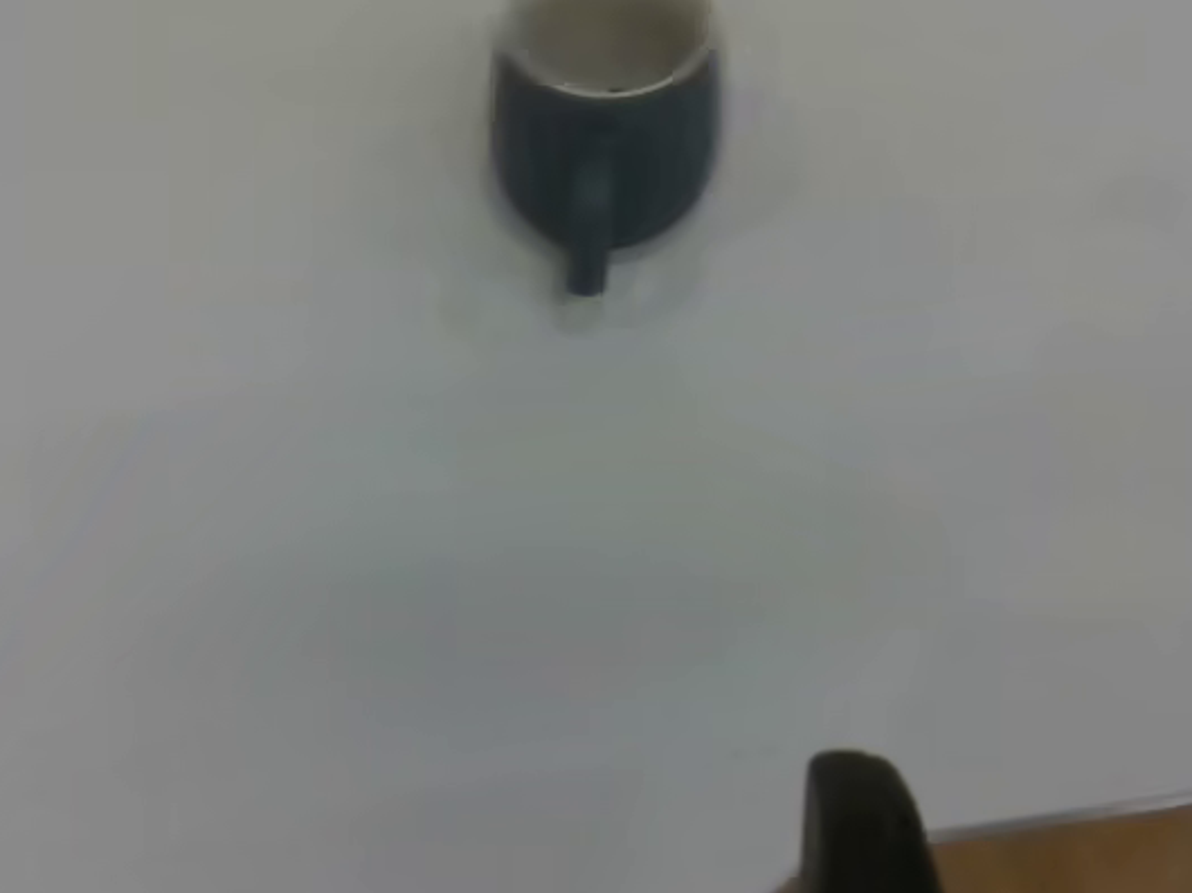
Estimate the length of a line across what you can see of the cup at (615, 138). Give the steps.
True size ≈ 8.9 cm
Edge pixels: (491, 138), (718, 138)
Size in the image = 718 − 491 = 227 px
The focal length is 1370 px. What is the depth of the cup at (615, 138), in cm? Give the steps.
Depth = focal length × true size ÷ size in the image = 1370 × 8.9 ÷ 227 = 53.7 cm
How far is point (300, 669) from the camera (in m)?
0.492
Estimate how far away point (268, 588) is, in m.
0.505
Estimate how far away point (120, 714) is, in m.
0.484
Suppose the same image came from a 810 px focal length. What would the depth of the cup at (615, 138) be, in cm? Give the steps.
Depth = focal length × true size ÷ size in the image = 810 × 8.9 ÷ 227 = 31.8 cm
